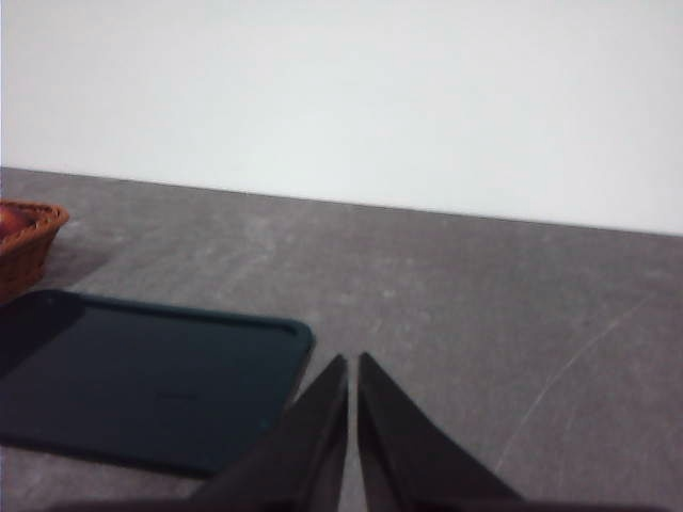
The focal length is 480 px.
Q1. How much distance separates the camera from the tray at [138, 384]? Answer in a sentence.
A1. The distance from the camera to the tray at [138, 384] comes out to 33.8 centimetres.

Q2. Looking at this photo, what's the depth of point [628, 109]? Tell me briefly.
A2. Point [628, 109] appears at a camera distance of 62.0 centimetres.

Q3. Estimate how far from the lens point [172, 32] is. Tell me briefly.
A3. The z-distance from the camera to point [172, 32] is 67.8 centimetres.

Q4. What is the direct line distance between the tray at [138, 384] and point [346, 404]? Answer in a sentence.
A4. A string stretched from the tray at [138, 384] to point [346, 404] would measure 27.7 centimetres.

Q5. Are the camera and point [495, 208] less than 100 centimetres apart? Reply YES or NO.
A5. YES

